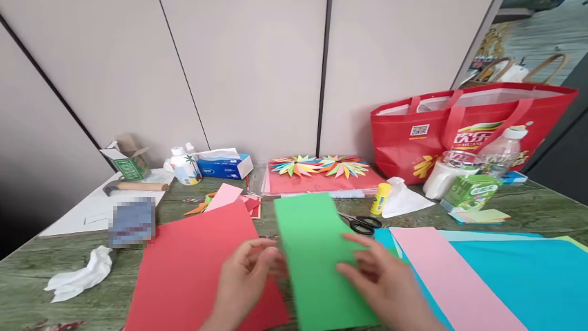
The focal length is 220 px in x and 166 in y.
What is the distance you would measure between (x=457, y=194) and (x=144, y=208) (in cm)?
69.4

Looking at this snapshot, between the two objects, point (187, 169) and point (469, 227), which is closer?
point (469, 227)

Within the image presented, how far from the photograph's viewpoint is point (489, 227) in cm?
44.9

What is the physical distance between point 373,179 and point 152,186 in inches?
23.32

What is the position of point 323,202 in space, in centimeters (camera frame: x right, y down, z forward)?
(4.3, 7.5, 32.1)

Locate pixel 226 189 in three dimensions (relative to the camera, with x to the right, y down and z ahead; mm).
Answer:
(-159, 76, 502)

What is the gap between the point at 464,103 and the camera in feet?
2.133

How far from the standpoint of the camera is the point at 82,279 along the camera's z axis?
31.8cm

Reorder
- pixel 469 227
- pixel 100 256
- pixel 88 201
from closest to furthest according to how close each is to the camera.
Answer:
pixel 100 256
pixel 469 227
pixel 88 201

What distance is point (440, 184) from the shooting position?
50.5 centimetres

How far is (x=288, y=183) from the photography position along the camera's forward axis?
0.586 m

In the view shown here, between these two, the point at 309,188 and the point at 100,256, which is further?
the point at 309,188

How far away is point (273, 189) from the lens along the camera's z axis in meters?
0.562

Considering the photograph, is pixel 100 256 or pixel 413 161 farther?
pixel 413 161

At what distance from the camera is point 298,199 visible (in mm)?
329

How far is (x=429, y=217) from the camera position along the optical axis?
48.2 cm

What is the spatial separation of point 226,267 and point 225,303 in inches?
1.73

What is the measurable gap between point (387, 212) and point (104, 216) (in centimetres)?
64.3

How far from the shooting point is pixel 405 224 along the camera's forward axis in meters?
0.462

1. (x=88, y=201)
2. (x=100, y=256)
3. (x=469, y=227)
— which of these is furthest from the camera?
(x=88, y=201)

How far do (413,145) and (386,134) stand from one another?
8.1cm

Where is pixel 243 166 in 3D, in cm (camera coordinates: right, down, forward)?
(-14.6, 0.7, 63.2)

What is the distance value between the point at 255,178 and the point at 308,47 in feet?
1.649
